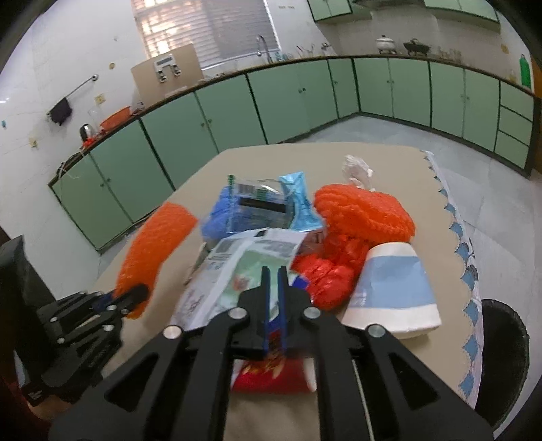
How far off is the crumpled red bag at [325, 271] from whoever took this picture? I need it in cm.
Answer: 16.8 cm
How far off is the red cup at [271, 373] from whoever took this picture? I need it in cm.
Answer: 11.5 cm
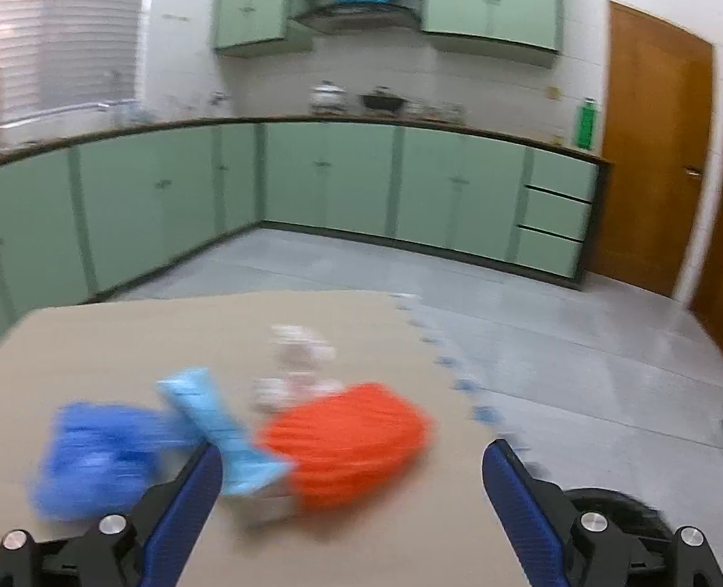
How far off is the blue crumpled bag at [97, 465] from whoever took this picture? I need it in cm.
Answer: 16.8 cm
How far off is the point at [520, 529] from whoever took this picture? I need it in cm.
Answer: 7.4 cm
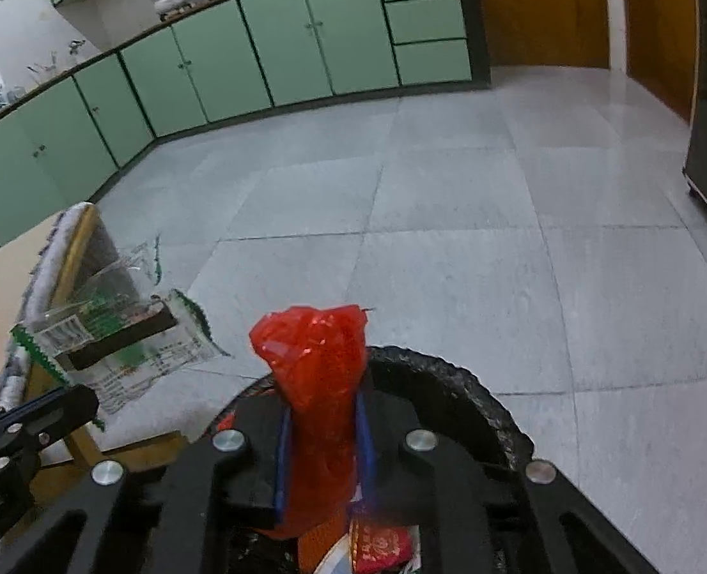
How far off is the bin at [481, 403] from whoever took this picture? I need it in cm.
Answer: 34.7 cm
How far off is the point at [549, 155] from whoever took this picture? I need it in cm.
Answer: 117.1 cm
